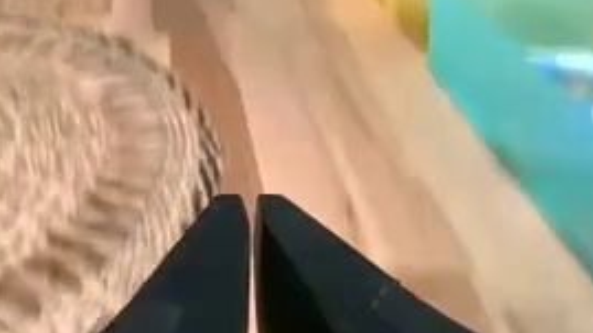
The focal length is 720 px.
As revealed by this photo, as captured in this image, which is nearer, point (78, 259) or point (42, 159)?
point (78, 259)

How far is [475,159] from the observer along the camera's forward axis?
1.386 feet

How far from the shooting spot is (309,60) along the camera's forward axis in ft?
1.656

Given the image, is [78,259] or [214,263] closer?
[214,263]

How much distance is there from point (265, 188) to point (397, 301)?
0.301 m

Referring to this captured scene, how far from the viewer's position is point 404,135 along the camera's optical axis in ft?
1.432

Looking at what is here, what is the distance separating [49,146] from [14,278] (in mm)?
101

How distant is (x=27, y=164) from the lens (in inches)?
14.03

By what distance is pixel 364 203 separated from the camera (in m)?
0.375

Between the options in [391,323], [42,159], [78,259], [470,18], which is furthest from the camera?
[470,18]

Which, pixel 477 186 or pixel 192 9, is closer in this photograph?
pixel 477 186

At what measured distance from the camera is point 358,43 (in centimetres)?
53.7

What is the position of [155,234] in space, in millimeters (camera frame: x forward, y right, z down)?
(325, -65, 31)

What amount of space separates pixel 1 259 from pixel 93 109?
5.19 inches

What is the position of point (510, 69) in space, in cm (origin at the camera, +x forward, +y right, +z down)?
(40.2, 11.1, -5.3)

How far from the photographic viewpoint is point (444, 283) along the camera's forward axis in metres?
0.335

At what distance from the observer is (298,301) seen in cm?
7.7

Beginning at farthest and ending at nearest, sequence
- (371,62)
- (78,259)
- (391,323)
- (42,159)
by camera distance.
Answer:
1. (371,62)
2. (42,159)
3. (78,259)
4. (391,323)

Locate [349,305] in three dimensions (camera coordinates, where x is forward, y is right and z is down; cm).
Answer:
(7.3, 0.5, 1.3)

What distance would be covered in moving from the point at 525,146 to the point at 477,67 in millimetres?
66

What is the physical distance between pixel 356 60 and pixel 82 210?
24.7 centimetres

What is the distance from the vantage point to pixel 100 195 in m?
0.344

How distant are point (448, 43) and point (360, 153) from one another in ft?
0.365
